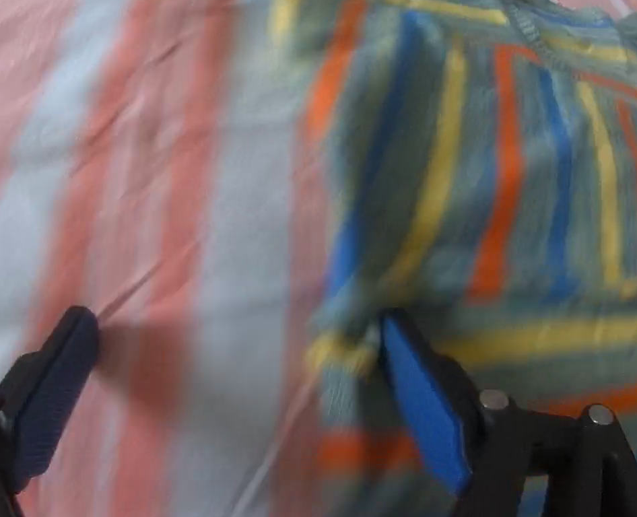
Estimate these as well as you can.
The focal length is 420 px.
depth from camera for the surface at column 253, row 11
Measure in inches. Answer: 5.3
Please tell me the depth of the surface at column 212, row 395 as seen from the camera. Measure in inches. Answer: 3.5
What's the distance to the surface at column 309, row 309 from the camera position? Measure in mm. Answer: 99
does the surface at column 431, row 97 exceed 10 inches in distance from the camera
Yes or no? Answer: No
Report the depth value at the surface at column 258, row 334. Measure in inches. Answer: 3.8
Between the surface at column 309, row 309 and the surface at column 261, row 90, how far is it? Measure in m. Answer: 0.069
